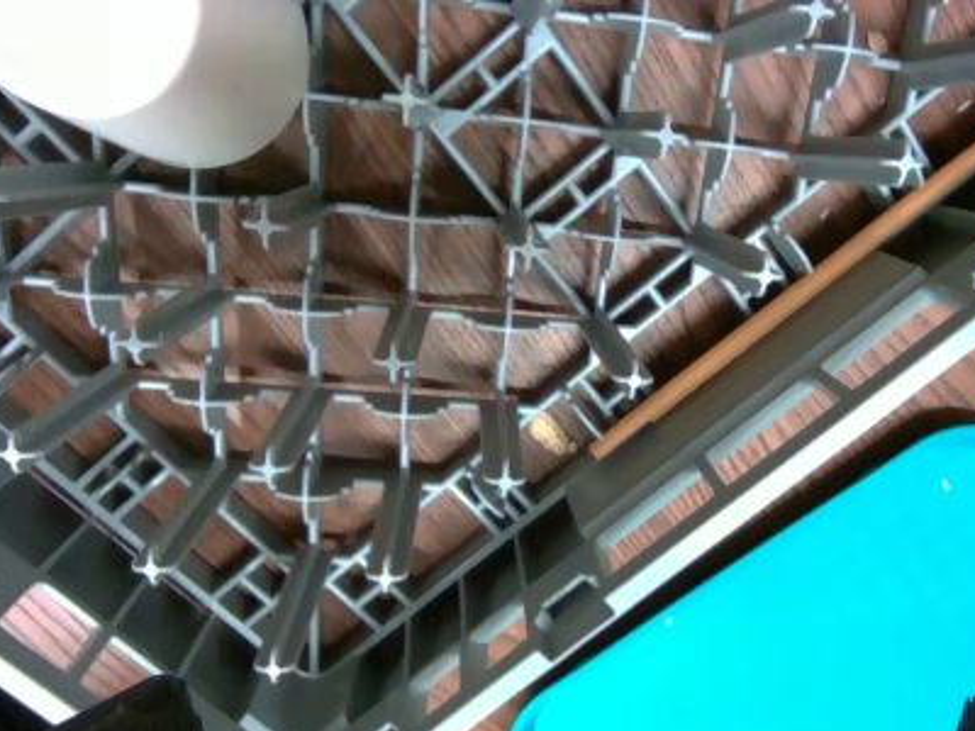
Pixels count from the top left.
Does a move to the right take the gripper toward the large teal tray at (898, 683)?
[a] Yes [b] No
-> a
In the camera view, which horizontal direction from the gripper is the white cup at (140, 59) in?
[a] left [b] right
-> a
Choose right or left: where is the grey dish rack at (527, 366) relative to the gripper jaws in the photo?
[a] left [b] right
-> a
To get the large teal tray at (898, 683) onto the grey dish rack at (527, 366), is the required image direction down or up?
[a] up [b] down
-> a
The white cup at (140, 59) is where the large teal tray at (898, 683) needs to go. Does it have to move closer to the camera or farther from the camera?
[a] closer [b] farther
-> a
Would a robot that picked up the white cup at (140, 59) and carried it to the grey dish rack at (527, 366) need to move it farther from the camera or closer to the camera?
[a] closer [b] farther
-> b
